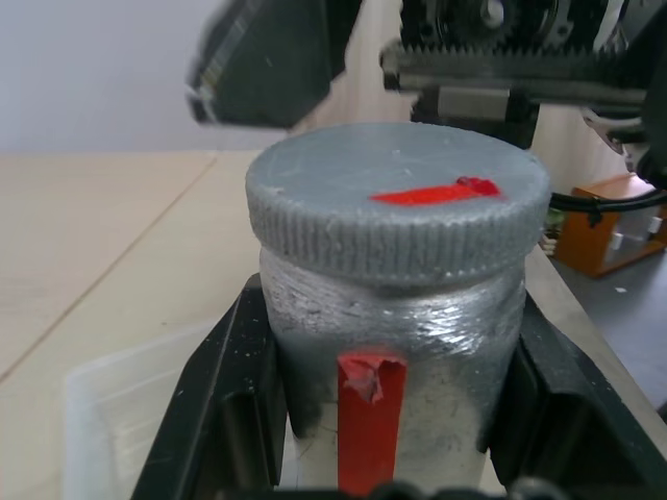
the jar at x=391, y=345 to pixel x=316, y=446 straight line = 2.9 centimeters
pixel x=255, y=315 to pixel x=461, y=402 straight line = 3.6 centimeters
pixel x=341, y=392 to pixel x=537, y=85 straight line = 8.8 centimeters
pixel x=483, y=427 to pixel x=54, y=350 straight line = 31.1 centimeters
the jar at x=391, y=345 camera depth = 5.7 centimeters
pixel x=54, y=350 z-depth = 28.4 centimeters
